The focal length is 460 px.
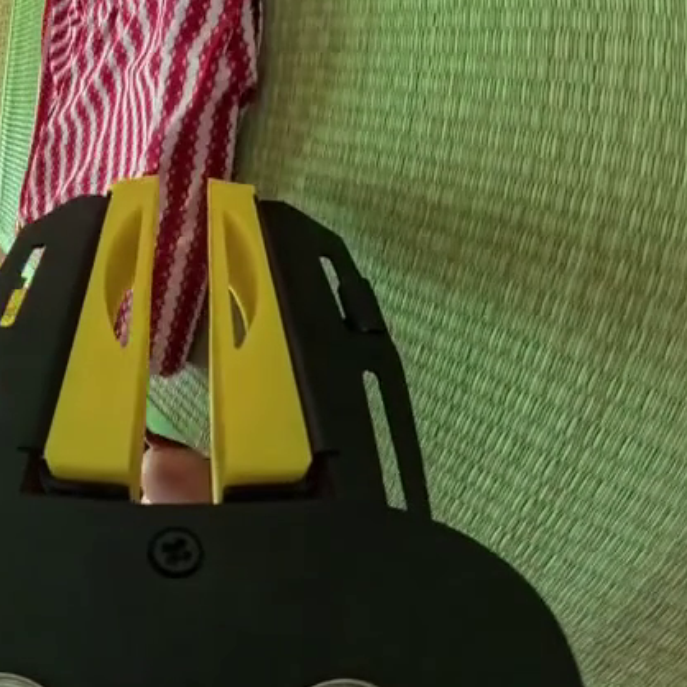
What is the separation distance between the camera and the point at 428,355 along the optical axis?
16.4 cm

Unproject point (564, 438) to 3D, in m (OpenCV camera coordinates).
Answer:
(0.068, 0.031, 0.141)

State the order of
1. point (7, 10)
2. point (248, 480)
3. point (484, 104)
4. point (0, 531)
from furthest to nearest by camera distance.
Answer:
1. point (7, 10)
2. point (484, 104)
3. point (248, 480)
4. point (0, 531)

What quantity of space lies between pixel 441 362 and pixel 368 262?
1.74 inches

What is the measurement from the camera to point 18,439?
0.190 feet

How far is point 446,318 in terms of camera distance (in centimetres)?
15.8

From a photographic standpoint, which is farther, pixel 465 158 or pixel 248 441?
pixel 465 158

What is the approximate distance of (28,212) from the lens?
32.3 cm

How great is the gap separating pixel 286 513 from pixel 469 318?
10.9 cm

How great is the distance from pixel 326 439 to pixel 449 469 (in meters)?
0.105

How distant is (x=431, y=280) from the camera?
15.8 centimetres

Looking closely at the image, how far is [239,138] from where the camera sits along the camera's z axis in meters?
0.196

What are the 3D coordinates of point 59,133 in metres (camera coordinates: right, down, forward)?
(-0.208, -0.150, 0.272)

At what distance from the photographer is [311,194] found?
0.180 m

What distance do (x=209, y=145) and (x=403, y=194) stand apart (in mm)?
85

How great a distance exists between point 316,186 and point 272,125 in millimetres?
37

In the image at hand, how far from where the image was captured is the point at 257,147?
191mm

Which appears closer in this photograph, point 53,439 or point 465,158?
point 53,439

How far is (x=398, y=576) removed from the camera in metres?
0.058

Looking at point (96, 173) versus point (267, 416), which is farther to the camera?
point (96, 173)

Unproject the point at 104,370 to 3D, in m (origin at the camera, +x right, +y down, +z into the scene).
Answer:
(-0.038, 0.006, 0.069)

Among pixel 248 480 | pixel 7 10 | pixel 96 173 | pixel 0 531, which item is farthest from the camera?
pixel 7 10

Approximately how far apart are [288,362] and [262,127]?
14.6 centimetres
